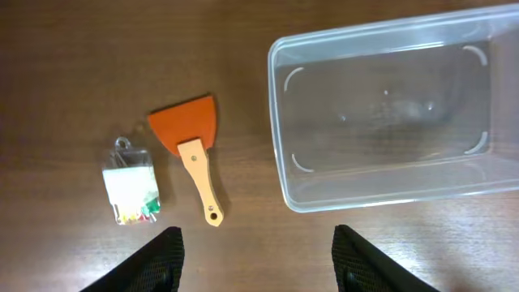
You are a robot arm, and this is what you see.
Prompt: From the camera's view, does the pale wooden handle at (193,154) add to the count of things on the gripper's right side? Answer in JSON.
Response: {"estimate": "no"}

Prompt: If the container at (393,92) were pushed to the right in the image, would it end up nearer the photo's centre? Answer in JSON.
Response: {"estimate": "no"}

